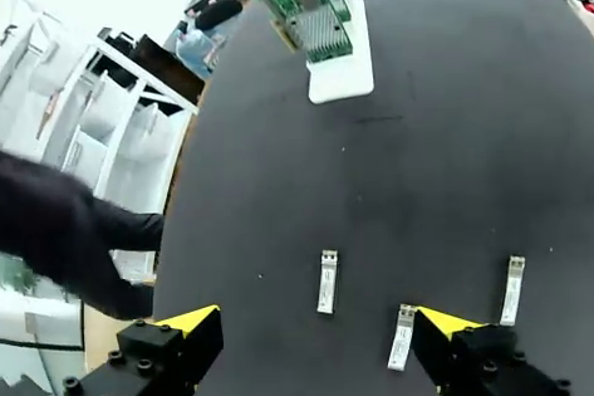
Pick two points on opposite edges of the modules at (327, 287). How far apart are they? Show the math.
Real size: about 5.8 cm
Edge pixels: (325, 313), (330, 251)
Apparent size = sqrt((330 - 325)^2 + (313 - 251)^2) = 62 px
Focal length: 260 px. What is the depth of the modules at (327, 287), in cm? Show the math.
Distance from the camera = focal length * real size / apparent size = 260 * 5.8 / 62 = 24.3 cm
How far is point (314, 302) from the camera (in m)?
0.238
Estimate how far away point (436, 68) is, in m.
0.249
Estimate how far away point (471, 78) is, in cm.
22.8
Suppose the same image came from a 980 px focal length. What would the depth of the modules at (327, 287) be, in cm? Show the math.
Distance from the camera = focal length * real size / apparent size = 980 * 5.8 / 62 = 91.7 cm
